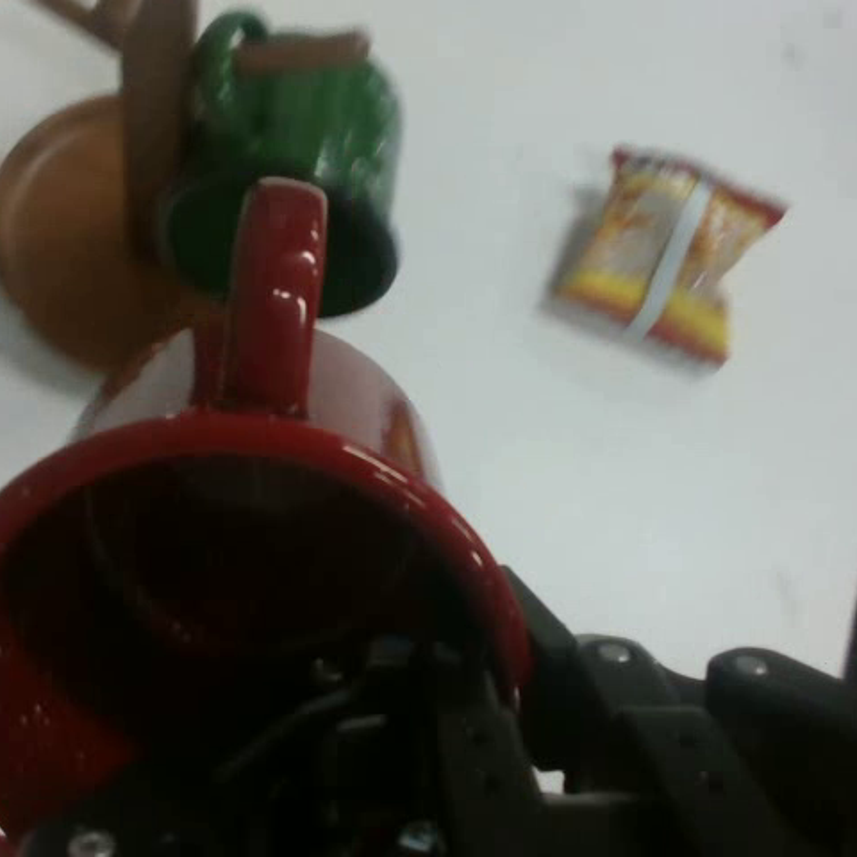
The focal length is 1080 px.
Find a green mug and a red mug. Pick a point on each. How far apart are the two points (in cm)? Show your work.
Green mug: pixel (324, 125), depth ≈ 36.9 cm
Red mug: pixel (38, 652), depth ≈ 18.1 cm
Offset in the image plane ≈ 15.0 cm
Depth offset = 36.9 - 18.1 = 18.8 cm
Distance = sqrt(offset in the image plane^2 + depth offset^2) = sqrt(15.0^2 + 18.8^2) = 24.1 cm
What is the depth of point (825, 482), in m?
0.498
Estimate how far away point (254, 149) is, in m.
0.370
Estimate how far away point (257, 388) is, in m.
0.136
